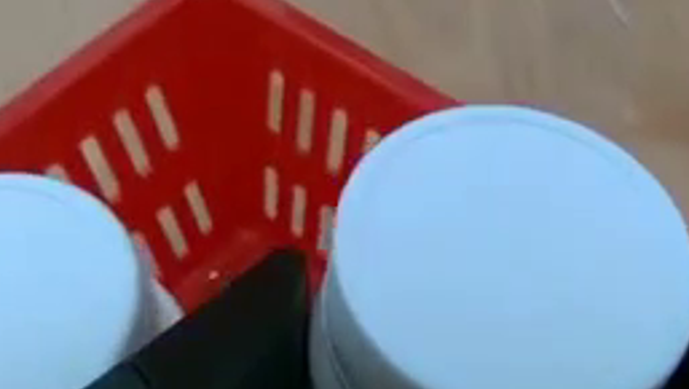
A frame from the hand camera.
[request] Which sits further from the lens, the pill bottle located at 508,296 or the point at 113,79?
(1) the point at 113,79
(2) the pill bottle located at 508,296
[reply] (1)
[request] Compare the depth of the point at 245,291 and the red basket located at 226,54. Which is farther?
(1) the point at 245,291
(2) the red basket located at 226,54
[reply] (2)
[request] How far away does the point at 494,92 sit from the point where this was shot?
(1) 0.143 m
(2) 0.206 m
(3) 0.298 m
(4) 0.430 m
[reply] (2)
